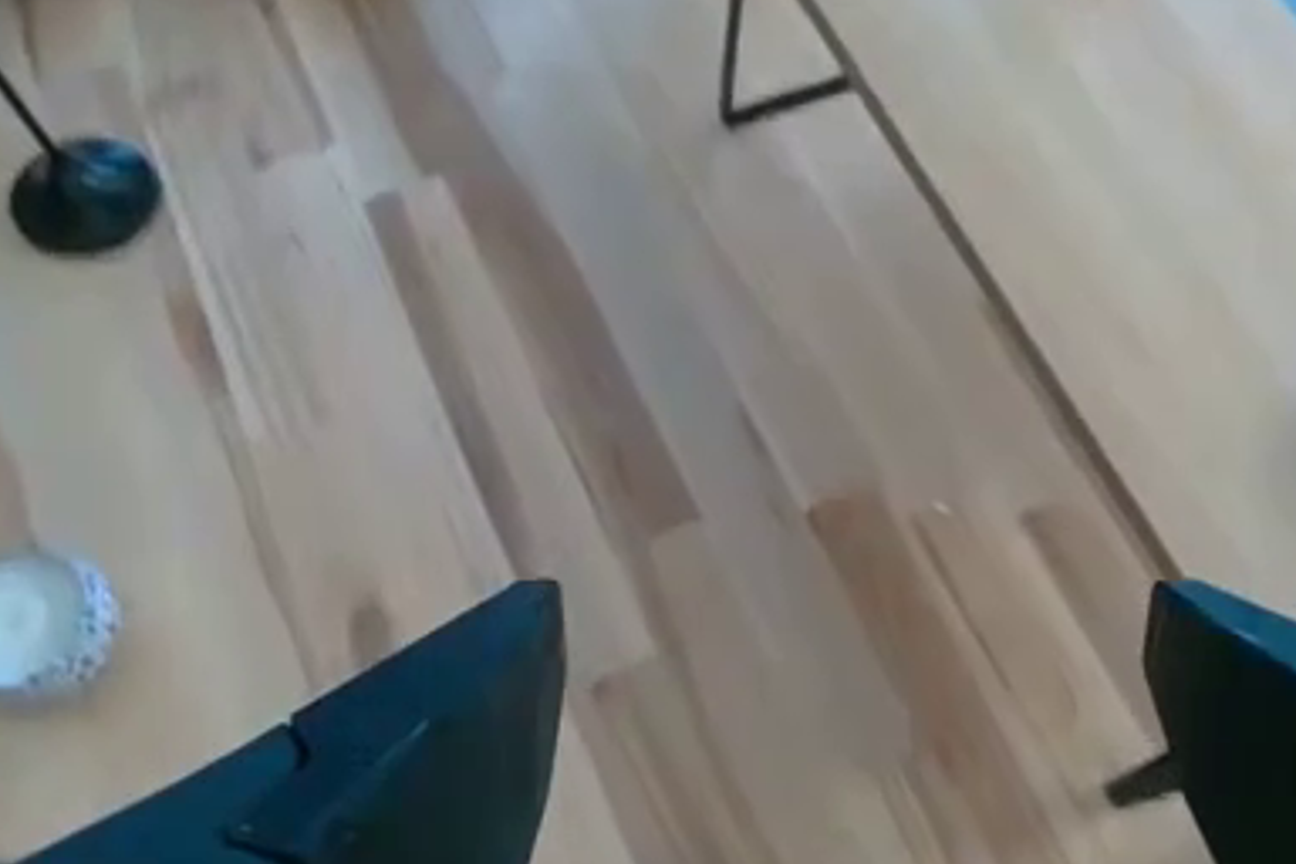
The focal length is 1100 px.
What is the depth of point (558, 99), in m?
0.604
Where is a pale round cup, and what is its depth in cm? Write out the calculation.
Pixel: (28, 615)
Edges: (15, 700), (36, 553)
Size in the image = √((36 - 15)² + (700 - 553)²) = 148 px
Real size ≈ 5.9 cm
Depth = focal length · real size / size in the image = 1100 · 5.9 / 148 = 43.9 cm
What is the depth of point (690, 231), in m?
0.576
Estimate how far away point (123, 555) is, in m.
0.478
